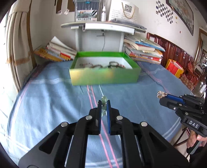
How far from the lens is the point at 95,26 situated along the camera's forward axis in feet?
0.930

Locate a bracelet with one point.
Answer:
[104, 103]

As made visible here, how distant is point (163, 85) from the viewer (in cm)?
32.7

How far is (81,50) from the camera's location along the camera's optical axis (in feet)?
1.976

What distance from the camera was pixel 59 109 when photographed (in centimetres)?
20.6

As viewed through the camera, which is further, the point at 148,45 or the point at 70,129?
the point at 148,45

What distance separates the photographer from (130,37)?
0.461 m

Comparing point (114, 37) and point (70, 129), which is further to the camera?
point (114, 37)

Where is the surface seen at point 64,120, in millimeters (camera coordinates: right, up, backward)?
(-108, -107, -182)

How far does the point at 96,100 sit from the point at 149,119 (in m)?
0.183

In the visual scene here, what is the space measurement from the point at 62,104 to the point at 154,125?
0.293m

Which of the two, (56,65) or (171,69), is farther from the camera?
(171,69)

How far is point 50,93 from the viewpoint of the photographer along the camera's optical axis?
0.250m

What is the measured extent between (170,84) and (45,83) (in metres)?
0.659

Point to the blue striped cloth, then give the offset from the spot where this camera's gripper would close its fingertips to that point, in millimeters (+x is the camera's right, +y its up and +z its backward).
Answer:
[51, 98], offset (-182, -23, -105)

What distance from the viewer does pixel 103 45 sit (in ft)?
2.049

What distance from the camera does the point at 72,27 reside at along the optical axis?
287 millimetres

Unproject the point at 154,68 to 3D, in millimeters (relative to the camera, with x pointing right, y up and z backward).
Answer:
(348, 89, -462)
